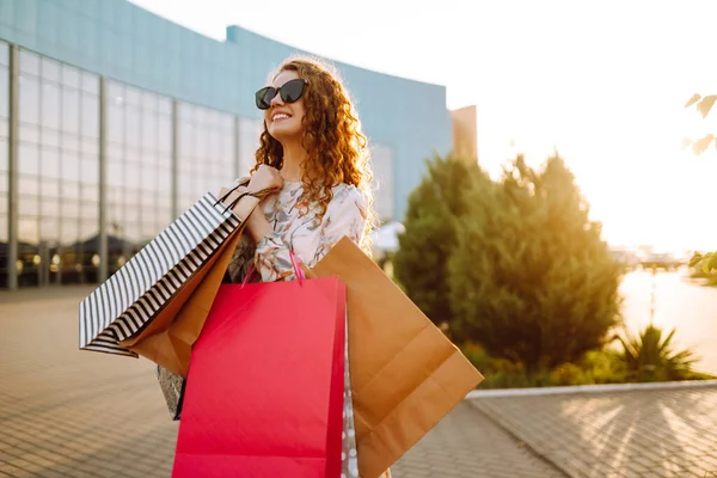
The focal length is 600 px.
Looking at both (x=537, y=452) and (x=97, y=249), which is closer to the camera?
(x=537, y=452)

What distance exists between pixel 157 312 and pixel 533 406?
228 inches

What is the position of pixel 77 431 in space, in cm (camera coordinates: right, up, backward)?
(-258, -177, -554)

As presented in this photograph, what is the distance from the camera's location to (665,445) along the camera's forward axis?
5.14 m

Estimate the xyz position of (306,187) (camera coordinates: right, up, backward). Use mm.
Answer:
(-171, 171, -1982)

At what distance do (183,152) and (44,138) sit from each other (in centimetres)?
934

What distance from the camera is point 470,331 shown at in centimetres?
863

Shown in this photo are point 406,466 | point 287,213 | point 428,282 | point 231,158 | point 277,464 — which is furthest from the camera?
point 231,158

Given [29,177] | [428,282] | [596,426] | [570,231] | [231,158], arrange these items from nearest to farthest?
1. [596,426]
2. [570,231]
3. [428,282]
4. [29,177]
5. [231,158]

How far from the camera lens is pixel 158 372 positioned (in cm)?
186

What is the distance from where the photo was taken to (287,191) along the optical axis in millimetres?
2033

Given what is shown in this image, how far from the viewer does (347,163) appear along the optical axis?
6.86 ft

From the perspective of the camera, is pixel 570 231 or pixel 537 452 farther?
pixel 570 231

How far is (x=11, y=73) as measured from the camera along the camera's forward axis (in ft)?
84.9

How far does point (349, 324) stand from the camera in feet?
5.18

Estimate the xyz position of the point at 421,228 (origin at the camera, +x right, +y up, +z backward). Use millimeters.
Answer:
(1236, 200, -11906)

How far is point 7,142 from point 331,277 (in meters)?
28.8

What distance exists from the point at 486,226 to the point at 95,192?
88.1ft

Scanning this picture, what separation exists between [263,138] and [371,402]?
45.0 inches

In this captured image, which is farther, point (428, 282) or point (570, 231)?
point (428, 282)

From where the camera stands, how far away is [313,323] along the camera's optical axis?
1.52m

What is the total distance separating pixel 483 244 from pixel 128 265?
742 centimetres

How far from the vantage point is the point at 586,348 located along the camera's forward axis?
8.18 m
